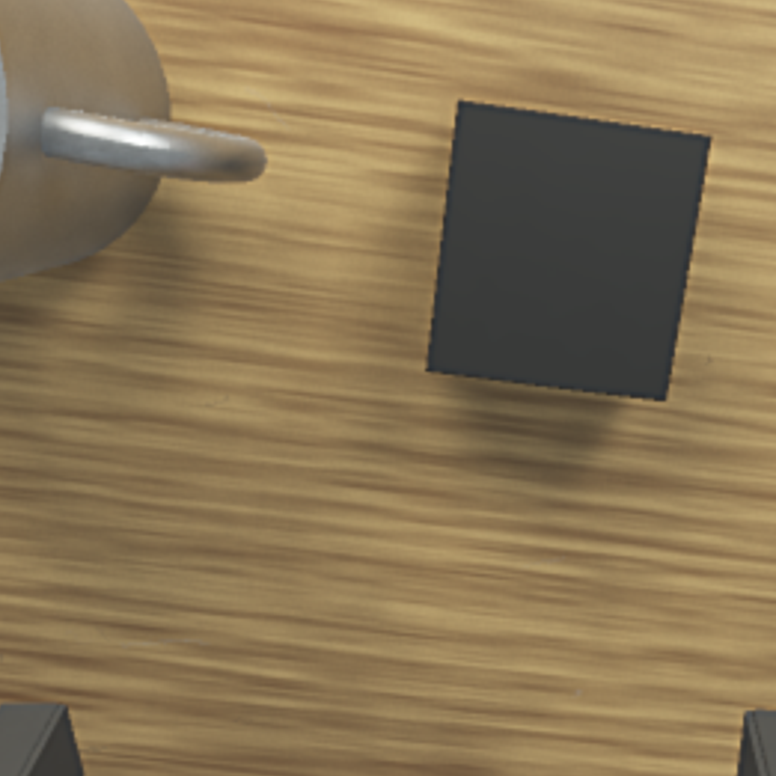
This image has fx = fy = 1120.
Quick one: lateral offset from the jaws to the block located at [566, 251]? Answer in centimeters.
Right: 2.0 centimeters
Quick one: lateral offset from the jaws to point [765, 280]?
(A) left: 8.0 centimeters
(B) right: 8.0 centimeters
(B) right: 8.0 centimeters
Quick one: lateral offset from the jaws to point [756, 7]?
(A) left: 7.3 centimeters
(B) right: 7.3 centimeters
(B) right: 7.3 centimeters
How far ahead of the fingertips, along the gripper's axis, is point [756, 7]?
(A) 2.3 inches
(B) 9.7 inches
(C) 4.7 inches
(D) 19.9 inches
(B) 9.7 inches
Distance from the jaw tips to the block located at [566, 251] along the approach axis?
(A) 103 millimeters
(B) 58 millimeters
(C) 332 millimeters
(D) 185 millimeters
(D) 185 millimeters
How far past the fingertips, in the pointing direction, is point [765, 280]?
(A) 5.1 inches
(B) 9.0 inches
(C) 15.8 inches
(B) 9.0 inches
